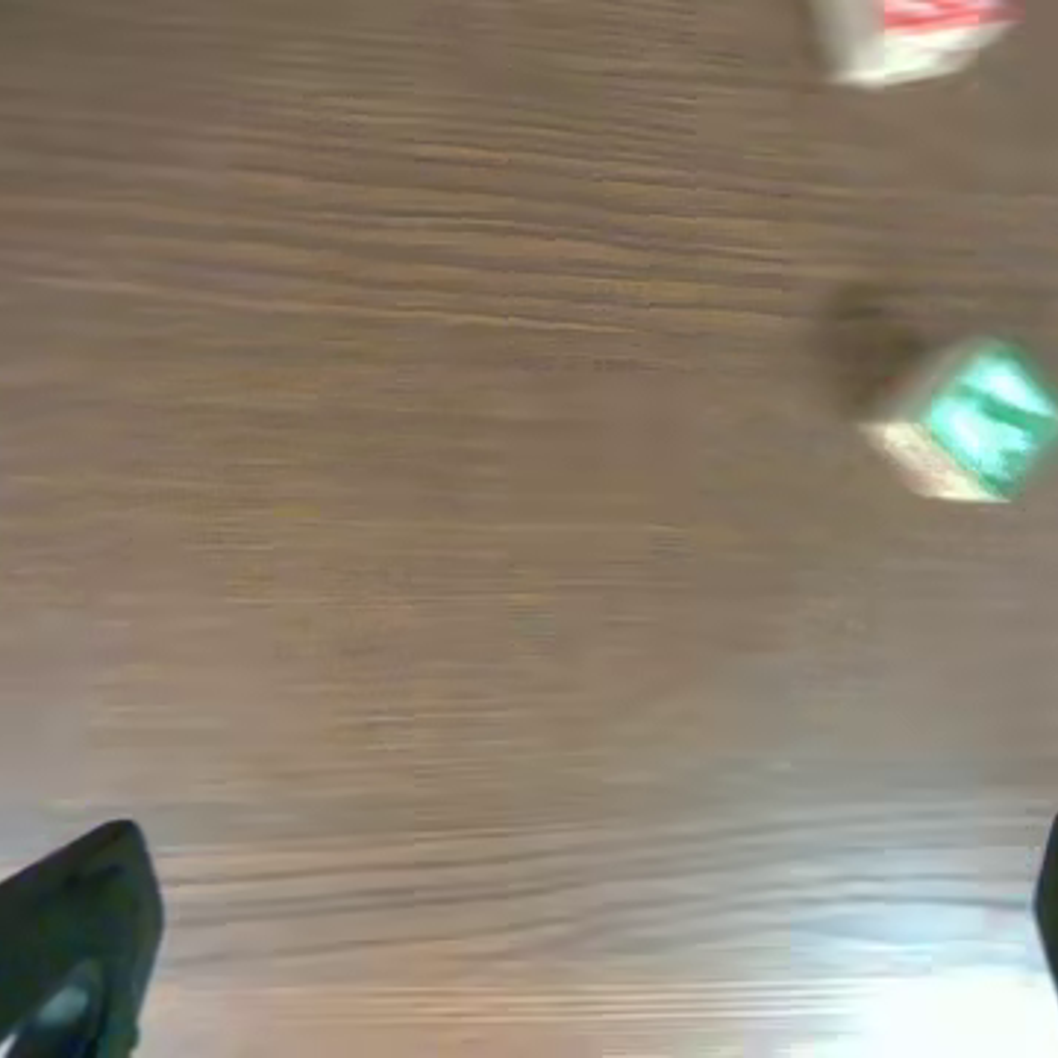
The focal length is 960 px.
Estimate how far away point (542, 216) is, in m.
0.251
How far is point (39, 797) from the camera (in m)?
0.241
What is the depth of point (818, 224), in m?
0.259
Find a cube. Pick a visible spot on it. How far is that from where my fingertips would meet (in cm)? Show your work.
Where the fingertips would meet: at (596, 869), depth ≈ 9.5 cm
Cube: at (971, 421), depth ≈ 23.4 cm
Ahead = object depth − fingertip depth = 23.4 − 9.5 = 13.9 cm
Right of the fingertips ≈ 9.1 cm
Down from the fingertips ≈ -6.1 cm
Total distance = √(ahead² + right² + down²) = √(13.9² + 9.1² + (-6.1)²) = 17.7 cm
